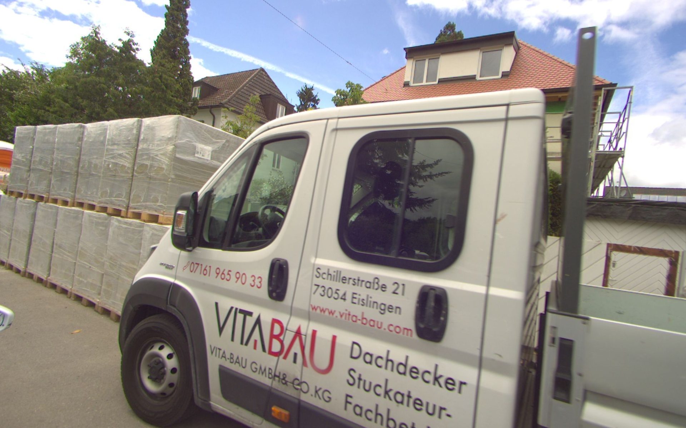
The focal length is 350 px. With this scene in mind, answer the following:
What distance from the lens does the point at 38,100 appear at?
12.6 m

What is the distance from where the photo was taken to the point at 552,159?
1449 millimetres

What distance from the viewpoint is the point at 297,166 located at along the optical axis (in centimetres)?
188

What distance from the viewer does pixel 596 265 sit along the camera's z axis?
1.27 metres

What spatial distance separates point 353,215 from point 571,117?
112 cm

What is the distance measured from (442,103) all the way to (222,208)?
153 cm

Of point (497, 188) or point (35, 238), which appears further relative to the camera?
point (35, 238)

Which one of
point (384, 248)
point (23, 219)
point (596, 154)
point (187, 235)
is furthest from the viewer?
point (23, 219)

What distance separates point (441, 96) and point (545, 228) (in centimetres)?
65

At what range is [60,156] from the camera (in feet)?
17.9

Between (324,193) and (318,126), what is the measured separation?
37cm

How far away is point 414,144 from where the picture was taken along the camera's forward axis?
66.3 inches

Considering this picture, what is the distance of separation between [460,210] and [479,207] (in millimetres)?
159

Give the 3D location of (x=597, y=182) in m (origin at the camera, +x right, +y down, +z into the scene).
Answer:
(0.92, -0.14, 1.28)

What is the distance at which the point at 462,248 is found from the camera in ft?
4.57

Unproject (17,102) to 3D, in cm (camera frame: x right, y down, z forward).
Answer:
(-1299, -462, 1399)

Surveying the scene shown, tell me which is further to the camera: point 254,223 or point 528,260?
point 254,223

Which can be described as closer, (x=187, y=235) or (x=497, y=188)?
(x=497, y=188)

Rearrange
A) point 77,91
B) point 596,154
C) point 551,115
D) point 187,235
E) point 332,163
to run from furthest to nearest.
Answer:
point 77,91
point 187,235
point 332,163
point 551,115
point 596,154

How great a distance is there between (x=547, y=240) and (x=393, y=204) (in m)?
0.83

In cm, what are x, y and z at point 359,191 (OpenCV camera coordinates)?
(8, -16, 176)

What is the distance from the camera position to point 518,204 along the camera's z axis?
1240 mm

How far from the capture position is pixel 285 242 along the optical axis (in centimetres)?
191
